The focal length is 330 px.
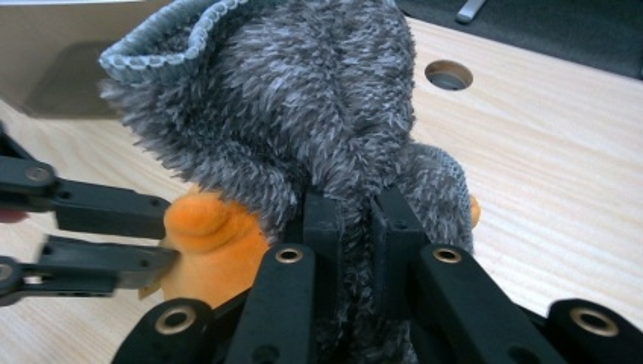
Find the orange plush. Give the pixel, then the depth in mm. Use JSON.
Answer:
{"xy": [213, 251], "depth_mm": 101}

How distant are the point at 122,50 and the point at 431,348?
9.5cm

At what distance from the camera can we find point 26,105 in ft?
1.018

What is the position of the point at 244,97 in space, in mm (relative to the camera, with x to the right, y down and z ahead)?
(-20, -22, 88)

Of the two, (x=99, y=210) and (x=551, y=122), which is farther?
(x=551, y=122)

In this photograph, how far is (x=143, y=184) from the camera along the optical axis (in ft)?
0.890

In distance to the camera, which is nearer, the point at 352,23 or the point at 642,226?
the point at 352,23

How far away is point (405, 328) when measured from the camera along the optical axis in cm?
9.0

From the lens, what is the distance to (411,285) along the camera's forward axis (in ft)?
0.249

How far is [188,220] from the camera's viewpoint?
0.091 metres

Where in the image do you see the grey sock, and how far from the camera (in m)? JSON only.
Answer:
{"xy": [304, 97], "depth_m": 0.088}

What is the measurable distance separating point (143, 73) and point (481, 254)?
0.781 feet

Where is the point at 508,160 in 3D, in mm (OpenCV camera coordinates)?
(163, -19, 285)

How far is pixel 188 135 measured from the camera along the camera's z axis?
0.086 meters

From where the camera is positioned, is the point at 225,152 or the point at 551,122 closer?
the point at 225,152

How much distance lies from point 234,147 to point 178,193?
7.78 inches

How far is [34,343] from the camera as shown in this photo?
20.6cm

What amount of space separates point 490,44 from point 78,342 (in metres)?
0.467

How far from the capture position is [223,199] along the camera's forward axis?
9.3 cm
